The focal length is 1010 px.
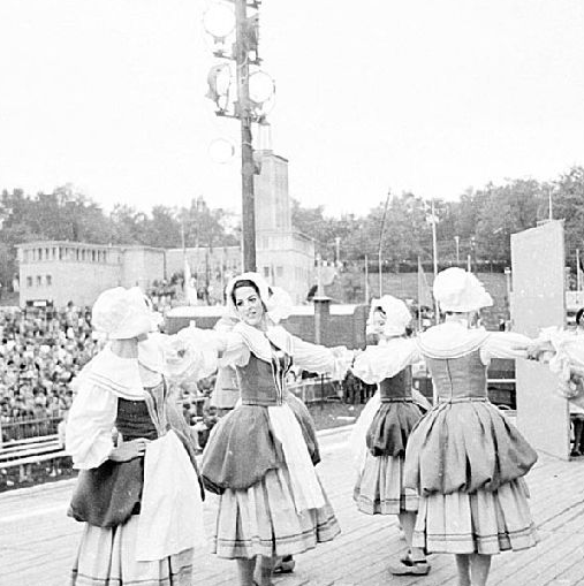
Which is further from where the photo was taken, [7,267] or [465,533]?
[7,267]

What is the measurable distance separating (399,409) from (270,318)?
3.37ft

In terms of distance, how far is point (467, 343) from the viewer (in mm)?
4696

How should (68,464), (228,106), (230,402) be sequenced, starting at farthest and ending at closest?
(68,464) > (228,106) > (230,402)

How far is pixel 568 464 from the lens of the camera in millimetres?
9257

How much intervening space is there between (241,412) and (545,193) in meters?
59.2

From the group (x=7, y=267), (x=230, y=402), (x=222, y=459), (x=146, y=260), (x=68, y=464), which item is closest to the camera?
(x=222, y=459)

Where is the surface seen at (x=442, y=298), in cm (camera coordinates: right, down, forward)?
(72, 3, 482)

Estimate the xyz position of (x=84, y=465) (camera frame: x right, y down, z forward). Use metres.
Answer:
(-0.77, 0.64, 3.80)

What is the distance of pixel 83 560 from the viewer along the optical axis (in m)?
3.90

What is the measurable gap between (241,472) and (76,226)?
233 feet

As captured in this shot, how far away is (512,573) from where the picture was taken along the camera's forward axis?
17.7ft

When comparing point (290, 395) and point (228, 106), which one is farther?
point (228, 106)

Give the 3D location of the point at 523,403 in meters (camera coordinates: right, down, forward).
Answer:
(2.34, 1.11, 10.30)

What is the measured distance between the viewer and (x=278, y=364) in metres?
4.94

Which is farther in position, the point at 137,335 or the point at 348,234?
the point at 348,234

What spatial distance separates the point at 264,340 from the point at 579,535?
8.76 ft

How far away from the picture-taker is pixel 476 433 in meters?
4.57

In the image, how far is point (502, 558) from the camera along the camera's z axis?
5.76 meters

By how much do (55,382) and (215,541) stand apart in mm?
17094

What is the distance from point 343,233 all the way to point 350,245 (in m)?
1.89

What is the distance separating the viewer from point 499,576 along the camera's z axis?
5.37 m

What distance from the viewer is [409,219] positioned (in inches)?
2951
